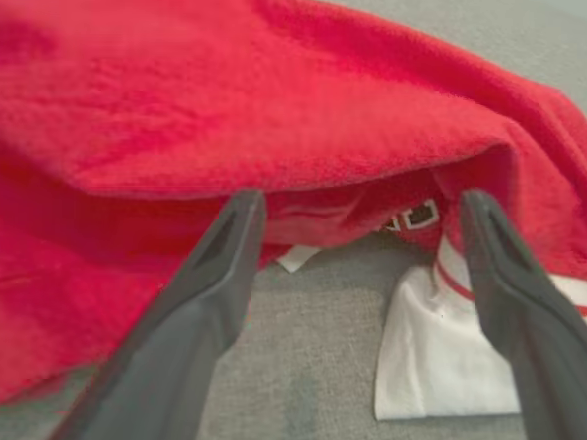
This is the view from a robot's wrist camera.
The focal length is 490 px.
Input: Depth ordering question: the small label @ 411,214 in front of point 112,335 relative to the camera? True or false?
Output: False
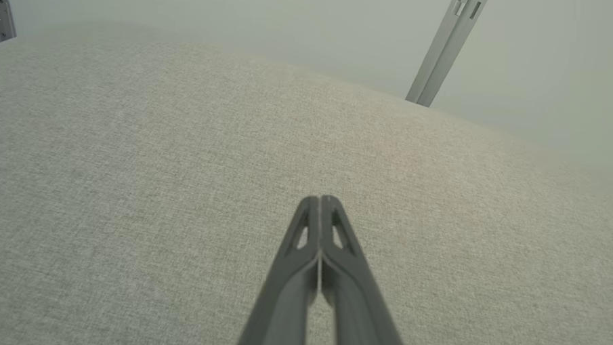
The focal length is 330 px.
Input: Depth ordering question: point 242,209 in front of point 3,331 relative to the camera? True or false?
Output: False
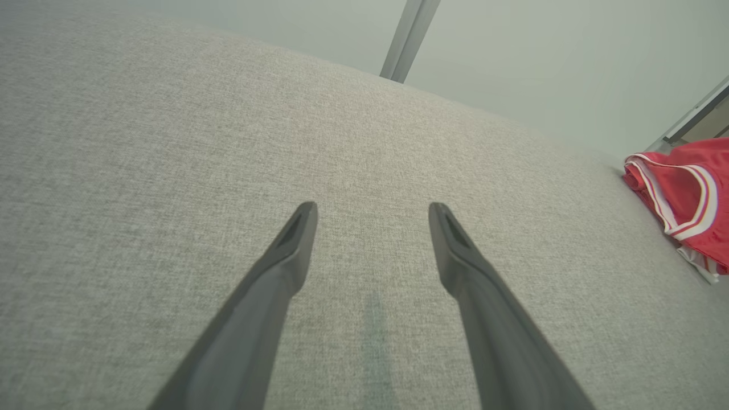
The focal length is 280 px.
Input: Depth ordering question: point 398,109 in front of point 590,299 relative to the camera? True or false?
Output: False
